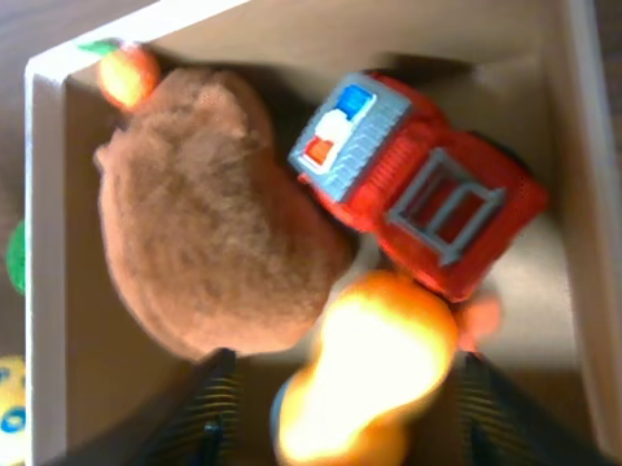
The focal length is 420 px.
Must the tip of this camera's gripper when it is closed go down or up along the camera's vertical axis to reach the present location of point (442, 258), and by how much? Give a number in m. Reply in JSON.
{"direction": "up", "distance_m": 0.027}

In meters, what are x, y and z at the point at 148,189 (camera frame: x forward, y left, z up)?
(0.141, 0.053, 0.014)

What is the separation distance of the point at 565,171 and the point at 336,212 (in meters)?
0.09

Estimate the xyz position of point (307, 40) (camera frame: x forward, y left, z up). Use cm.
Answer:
(15.3, 0.1, 7.0)

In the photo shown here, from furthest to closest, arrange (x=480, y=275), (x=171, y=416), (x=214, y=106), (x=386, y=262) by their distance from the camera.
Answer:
(x=386, y=262)
(x=214, y=106)
(x=480, y=275)
(x=171, y=416)

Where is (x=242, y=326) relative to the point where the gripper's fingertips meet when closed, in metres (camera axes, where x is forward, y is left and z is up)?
(0.054, 0.031, 0.002)

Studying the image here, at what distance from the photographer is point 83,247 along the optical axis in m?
0.17

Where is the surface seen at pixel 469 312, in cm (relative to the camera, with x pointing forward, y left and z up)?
(18.0, -7.0, -3.5)

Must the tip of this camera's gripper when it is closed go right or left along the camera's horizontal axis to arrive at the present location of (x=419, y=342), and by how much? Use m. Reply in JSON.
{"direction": "right", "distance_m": 0.029}

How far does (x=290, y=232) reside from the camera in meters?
0.16

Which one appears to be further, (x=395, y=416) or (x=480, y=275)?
(x=395, y=416)

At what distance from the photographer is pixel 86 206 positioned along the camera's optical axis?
0.17 metres

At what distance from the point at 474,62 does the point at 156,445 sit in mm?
179

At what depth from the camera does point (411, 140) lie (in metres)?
0.13

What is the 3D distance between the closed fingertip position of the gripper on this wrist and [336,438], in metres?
0.07

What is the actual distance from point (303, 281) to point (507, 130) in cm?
11.0

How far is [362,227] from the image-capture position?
0.457ft

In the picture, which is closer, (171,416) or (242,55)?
(171,416)

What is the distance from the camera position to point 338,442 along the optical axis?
0.15 meters

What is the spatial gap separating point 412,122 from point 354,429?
0.11 meters

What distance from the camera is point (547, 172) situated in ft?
0.55

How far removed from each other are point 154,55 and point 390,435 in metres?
0.17

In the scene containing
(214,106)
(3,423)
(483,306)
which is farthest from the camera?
(3,423)

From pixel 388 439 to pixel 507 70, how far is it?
0.16m

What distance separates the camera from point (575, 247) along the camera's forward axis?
5.96 inches

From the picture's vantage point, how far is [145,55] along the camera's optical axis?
15.4cm

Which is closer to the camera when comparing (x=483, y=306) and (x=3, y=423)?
(x=483, y=306)
